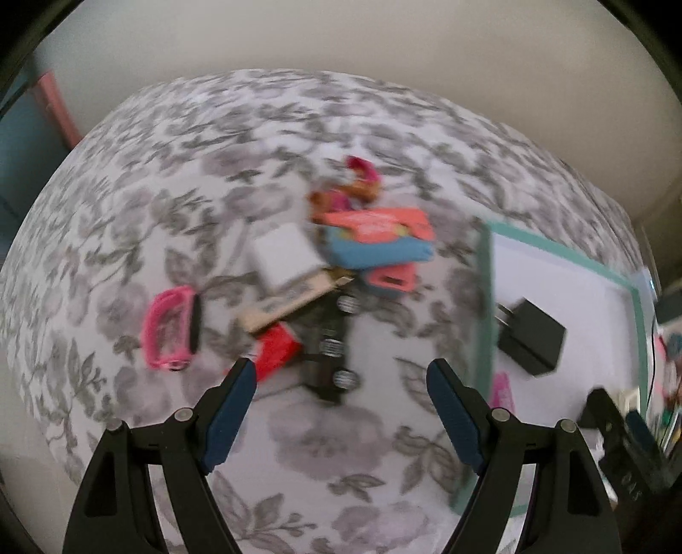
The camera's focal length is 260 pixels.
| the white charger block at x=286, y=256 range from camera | 17 centimetres |
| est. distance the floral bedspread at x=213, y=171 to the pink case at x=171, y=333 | 17 centimetres |
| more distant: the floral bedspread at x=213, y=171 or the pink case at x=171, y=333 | The floral bedspread |
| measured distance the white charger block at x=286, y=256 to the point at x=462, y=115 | 36 centimetres |
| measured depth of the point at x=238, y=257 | 20 centimetres |
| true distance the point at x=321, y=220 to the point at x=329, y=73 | 36 centimetres |
